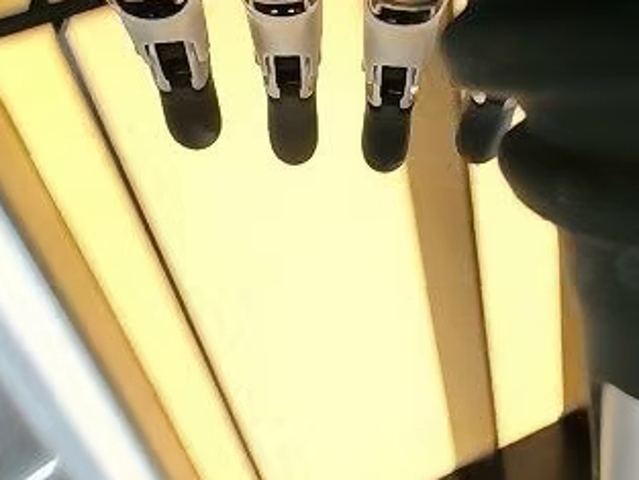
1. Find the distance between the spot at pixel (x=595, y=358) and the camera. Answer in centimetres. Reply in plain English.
From the viewpoint of this photo, the spot at pixel (x=595, y=358) is 7.6cm away.
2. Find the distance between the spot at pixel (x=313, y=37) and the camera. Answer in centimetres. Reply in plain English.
From the viewpoint of this photo, the spot at pixel (x=313, y=37) is 15.9cm away.
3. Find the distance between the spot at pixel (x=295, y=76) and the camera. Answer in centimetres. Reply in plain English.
From the viewpoint of this photo, the spot at pixel (x=295, y=76) is 17.3cm away.
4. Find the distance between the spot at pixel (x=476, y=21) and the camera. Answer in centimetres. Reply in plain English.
From the viewpoint of this photo, the spot at pixel (x=476, y=21) is 6.6cm away.
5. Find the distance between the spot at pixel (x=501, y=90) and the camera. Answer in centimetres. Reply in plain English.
From the viewpoint of this photo, the spot at pixel (x=501, y=90) is 6.9cm away.
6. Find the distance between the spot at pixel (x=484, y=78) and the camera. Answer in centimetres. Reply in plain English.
From the viewpoint of this photo, the spot at pixel (x=484, y=78) is 6.8cm away.
